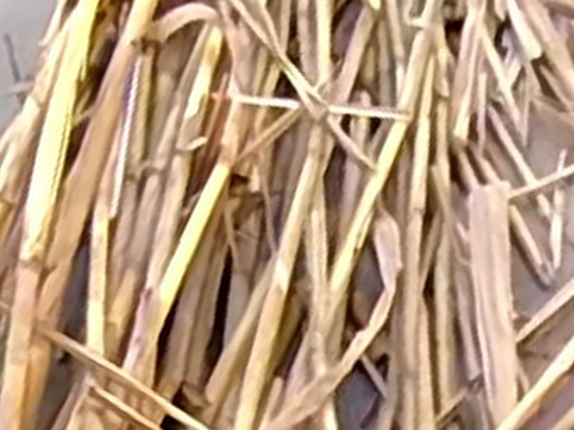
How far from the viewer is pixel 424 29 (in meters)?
0.849

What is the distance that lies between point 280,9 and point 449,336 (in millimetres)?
244

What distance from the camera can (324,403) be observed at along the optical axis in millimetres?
631

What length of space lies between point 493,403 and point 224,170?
0.652ft

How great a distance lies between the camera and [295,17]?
2.732 feet

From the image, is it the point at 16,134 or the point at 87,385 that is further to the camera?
the point at 16,134

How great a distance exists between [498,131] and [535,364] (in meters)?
0.179

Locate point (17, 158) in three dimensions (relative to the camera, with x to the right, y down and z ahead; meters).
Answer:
(-0.136, -0.028, 0.651)

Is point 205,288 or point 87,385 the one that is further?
point 205,288

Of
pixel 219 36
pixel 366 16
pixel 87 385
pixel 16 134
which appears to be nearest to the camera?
pixel 87 385

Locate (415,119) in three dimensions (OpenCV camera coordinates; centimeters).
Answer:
(8.0, -5.9, 79.3)

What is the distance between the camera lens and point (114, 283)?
2.162 feet

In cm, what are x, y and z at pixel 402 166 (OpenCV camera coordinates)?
(7.2, -3.0, 80.2)

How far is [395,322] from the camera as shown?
70.1 cm

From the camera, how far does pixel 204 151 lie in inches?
28.24

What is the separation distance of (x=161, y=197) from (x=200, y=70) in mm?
98

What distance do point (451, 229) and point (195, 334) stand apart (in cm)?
17.2

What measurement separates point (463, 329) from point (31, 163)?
0.876ft

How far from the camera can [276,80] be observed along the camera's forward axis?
76.3 centimetres

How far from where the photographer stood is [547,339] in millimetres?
748

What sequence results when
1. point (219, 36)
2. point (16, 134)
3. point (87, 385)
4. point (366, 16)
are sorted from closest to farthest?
point (87, 385) < point (16, 134) < point (219, 36) < point (366, 16)

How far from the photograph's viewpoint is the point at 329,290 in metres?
0.688
